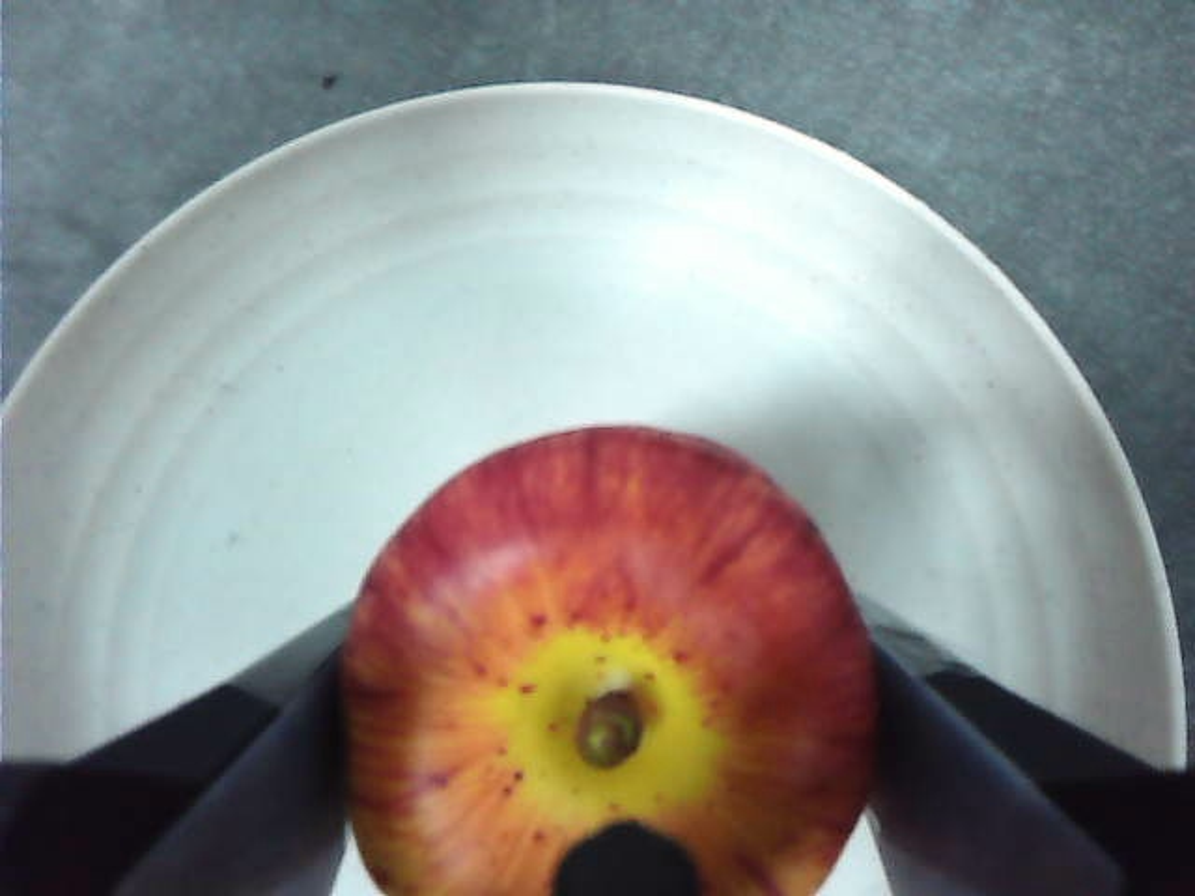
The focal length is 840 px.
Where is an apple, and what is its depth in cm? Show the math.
Pixel: (607, 633)
Endpoints: (342, 661), (871, 661)
Apparent span = 871 - 342 = 529 px
Physical span: about 6.2 cm
Depth = focal length * physical span / apparent span = 840 * 6.2 / 529 = 9.8 cm
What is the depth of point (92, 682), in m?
0.160
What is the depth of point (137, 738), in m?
0.084
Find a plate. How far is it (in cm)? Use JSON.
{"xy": [454, 275], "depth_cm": 17.1}
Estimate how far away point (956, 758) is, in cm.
9.4
